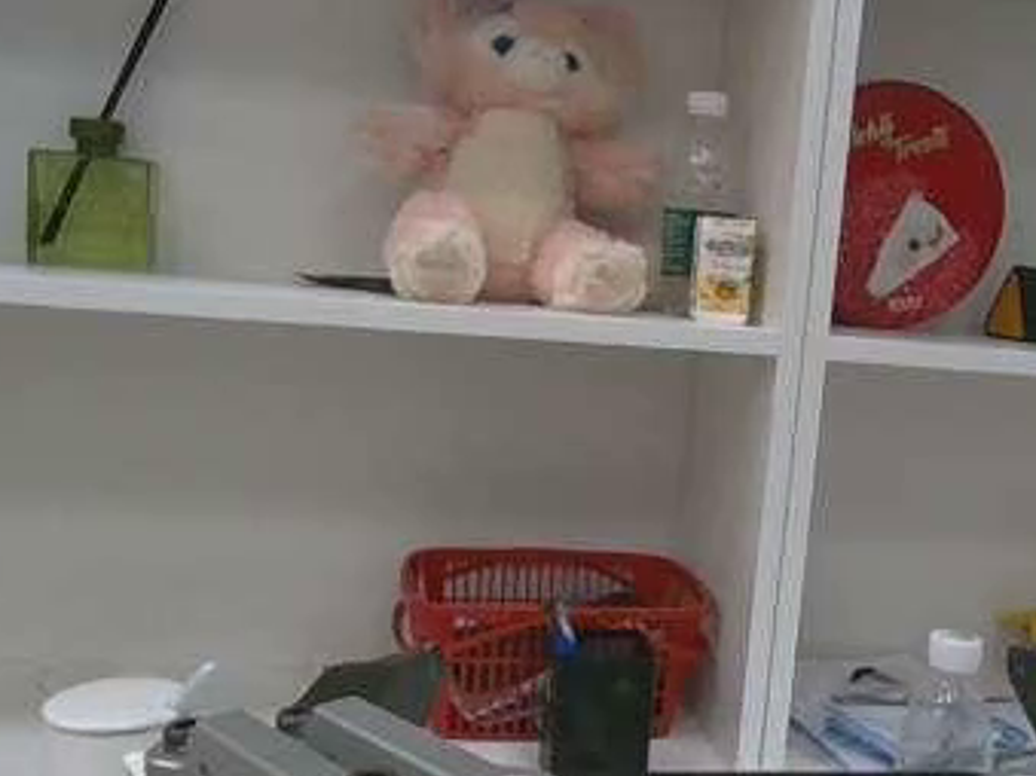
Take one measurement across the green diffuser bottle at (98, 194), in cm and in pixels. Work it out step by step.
Physical size ≈ 9.4 cm
Edge pixels: (29, 194), (154, 194)
Size in the image = 154 − 29 = 125 px
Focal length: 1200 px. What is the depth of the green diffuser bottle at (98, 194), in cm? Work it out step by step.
Distance = focal length × physical size / size in the image = 1200 × 9.4 / 125 = 90.2 cm
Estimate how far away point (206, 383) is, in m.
1.015
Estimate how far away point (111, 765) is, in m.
0.688
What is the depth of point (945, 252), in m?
1.072
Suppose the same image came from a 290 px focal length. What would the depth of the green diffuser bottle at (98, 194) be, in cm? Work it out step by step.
Distance = focal length × physical size / size in the image = 290 × 9.4 / 125 = 21.8 cm
